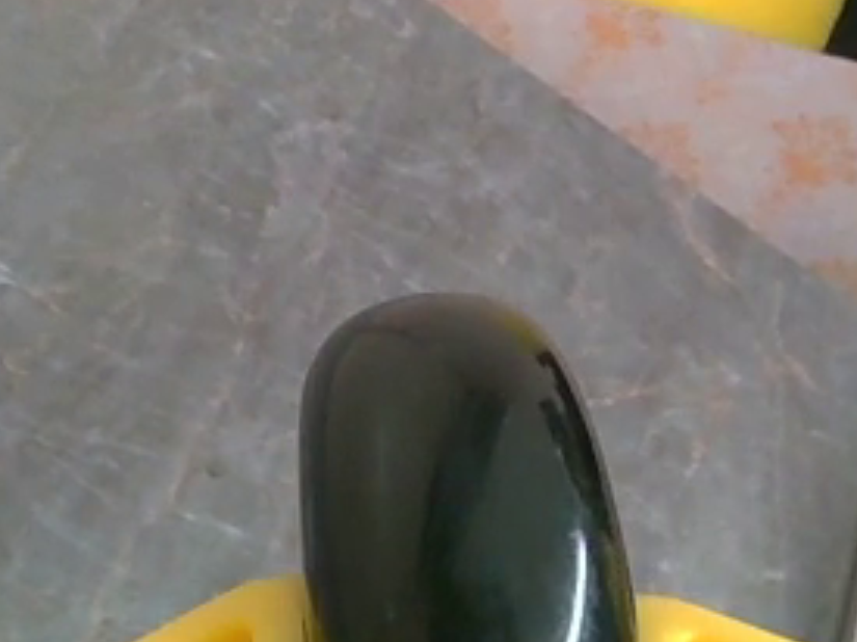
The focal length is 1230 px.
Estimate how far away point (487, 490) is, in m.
0.071
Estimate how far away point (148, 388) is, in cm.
43.0
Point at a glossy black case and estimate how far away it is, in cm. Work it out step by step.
Location: (465, 584)
Edges: (303, 628), (636, 620)
Size in pixels = √((636 − 303)² + (628 − 620)²) = 333 px
Actual size ≈ 2.0 cm
Depth = focal length × actual size ÷ size in pixels = 1230 × 2.0 ÷ 333 = 7.4 cm
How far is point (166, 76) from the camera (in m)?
0.557
